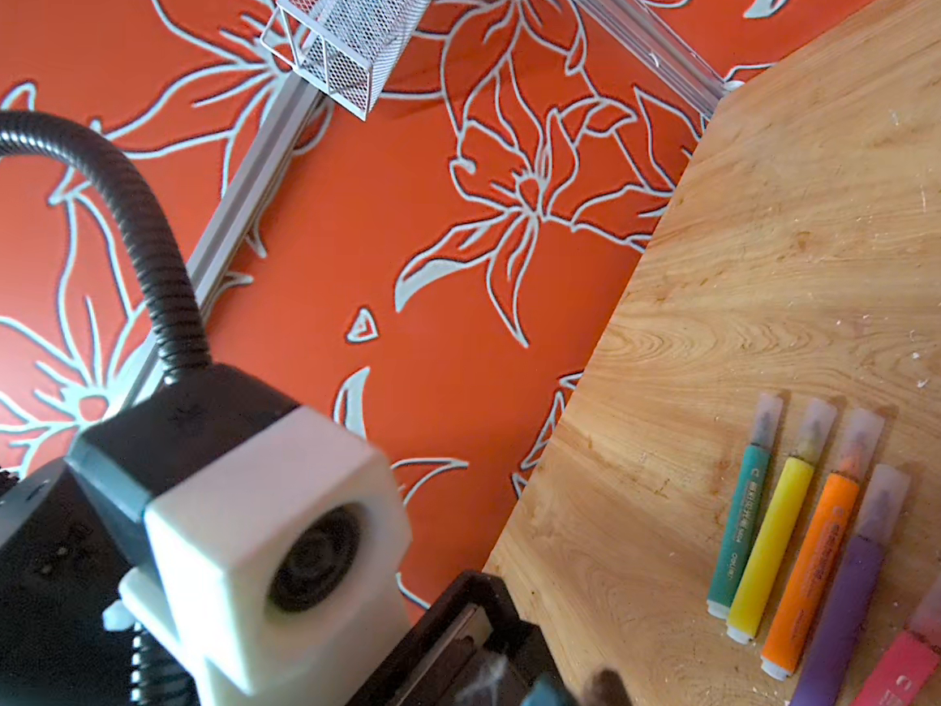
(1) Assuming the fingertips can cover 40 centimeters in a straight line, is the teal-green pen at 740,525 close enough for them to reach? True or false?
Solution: true
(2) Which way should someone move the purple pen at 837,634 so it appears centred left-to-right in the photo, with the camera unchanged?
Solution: left
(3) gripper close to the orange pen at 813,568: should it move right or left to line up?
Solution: right
